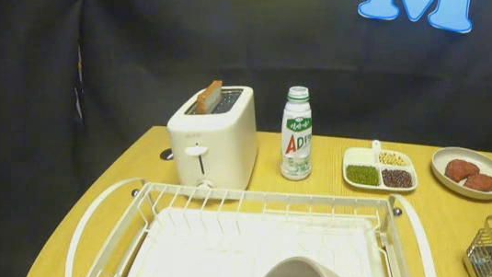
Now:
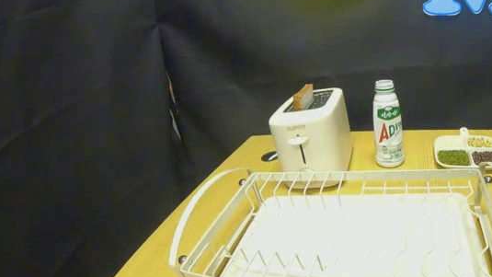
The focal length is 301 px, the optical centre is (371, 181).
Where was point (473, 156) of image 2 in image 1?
[382, 175]
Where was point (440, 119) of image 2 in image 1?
[353, 126]
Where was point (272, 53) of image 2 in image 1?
[189, 38]
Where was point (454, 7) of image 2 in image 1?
[392, 12]
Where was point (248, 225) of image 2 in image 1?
[141, 245]
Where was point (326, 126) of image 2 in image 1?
[230, 135]
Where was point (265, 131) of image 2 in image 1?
[165, 127]
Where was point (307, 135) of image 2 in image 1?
[207, 145]
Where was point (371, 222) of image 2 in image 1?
[270, 247]
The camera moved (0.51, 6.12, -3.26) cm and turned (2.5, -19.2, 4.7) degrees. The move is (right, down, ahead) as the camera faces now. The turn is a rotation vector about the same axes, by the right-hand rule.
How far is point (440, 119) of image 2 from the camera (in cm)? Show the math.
Match in image 1: (353, 126)
Lens distortion: too large to triangulate
Estimated depth ~ 88.2 cm
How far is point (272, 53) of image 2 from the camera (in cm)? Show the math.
Match in image 1: (189, 38)
Lens distortion: too large to triangulate
Estimated depth ~ 77.5 cm
